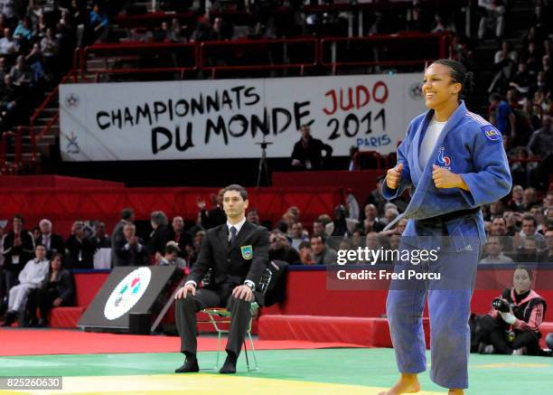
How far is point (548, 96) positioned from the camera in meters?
35.4

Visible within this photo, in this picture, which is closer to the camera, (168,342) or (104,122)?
(168,342)

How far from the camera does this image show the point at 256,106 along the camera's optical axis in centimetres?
3954

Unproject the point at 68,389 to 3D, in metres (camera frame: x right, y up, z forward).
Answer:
(-1.39, -1.28, 12.69)

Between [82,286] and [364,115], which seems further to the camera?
[364,115]

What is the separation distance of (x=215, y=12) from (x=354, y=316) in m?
19.3

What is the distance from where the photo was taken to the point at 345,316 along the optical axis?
25.5 meters

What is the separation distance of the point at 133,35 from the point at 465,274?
3519 cm

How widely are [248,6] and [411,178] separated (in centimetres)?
3268

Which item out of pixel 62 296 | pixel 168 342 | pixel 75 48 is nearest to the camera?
pixel 168 342

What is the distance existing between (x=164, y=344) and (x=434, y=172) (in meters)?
12.9

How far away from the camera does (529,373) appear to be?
16.0m

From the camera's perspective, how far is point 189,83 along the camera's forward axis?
40.3 meters

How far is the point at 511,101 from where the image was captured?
3451cm

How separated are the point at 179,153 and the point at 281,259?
13.1 meters

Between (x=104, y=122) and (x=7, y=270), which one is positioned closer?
(x=7, y=270)

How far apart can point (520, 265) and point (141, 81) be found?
21.3 m

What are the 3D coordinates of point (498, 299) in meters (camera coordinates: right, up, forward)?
(2.40, -1.10, 20.48)

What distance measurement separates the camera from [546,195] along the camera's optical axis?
3030 cm

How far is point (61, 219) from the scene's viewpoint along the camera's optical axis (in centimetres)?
3616

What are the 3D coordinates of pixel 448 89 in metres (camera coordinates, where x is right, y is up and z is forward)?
(0.94, 0.59, 10.34)

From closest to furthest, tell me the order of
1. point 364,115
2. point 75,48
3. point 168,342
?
point 168,342, point 364,115, point 75,48

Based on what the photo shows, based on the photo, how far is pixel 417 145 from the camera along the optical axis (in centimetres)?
1038
